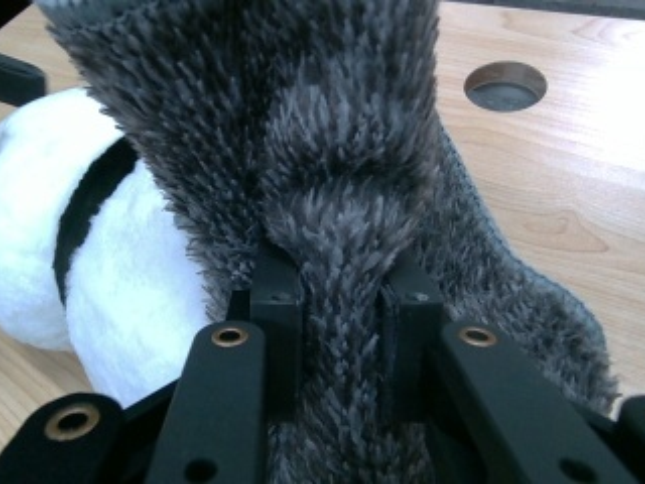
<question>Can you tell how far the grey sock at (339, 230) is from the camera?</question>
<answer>8.3 cm</answer>
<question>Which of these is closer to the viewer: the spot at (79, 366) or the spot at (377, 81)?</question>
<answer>The spot at (377, 81)</answer>
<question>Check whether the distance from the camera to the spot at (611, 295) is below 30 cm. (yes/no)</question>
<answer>Yes</answer>
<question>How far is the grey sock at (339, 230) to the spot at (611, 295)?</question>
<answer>18.6 cm</answer>
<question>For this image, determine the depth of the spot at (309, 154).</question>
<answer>8.2 cm</answer>
